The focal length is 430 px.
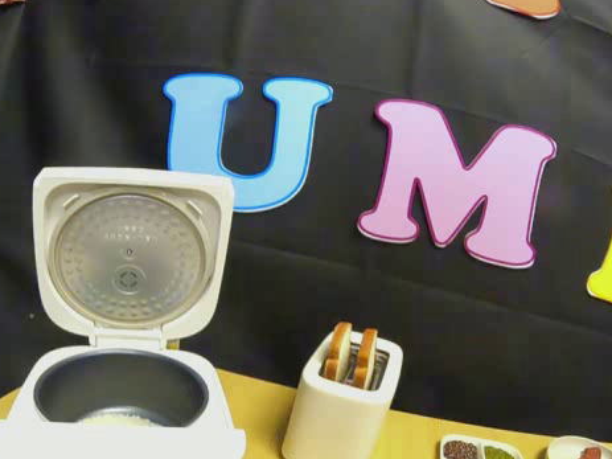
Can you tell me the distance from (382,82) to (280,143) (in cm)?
23.8

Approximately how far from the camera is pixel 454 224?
0.76m

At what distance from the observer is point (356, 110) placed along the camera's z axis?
767 mm

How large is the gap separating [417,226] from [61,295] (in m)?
0.61

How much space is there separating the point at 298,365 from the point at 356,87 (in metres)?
0.62

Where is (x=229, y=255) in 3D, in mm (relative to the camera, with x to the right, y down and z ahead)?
(-147, 57, 806)

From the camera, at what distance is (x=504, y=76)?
2.360 feet

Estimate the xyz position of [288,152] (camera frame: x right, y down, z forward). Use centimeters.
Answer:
(-2.8, -16.5, 78.7)

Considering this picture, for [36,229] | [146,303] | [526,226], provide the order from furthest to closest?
[526,226], [146,303], [36,229]

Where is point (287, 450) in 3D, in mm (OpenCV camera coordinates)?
(-16, 342, 510)

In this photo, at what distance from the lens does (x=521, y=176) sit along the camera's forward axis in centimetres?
73.8

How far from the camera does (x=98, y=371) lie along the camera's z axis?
0.46 m

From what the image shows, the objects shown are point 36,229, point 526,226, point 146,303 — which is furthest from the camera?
point 526,226

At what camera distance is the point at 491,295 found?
75.7 cm

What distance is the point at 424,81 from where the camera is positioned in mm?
745

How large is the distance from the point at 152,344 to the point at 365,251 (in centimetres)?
43.2

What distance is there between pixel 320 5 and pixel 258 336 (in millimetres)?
775

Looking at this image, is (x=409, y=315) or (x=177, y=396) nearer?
(x=177, y=396)

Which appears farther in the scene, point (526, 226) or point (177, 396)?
point (526, 226)

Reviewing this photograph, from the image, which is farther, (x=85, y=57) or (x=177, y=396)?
(x=85, y=57)

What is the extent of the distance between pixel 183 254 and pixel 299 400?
261 millimetres

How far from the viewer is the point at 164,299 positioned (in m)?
0.52

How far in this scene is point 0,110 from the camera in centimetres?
77.2
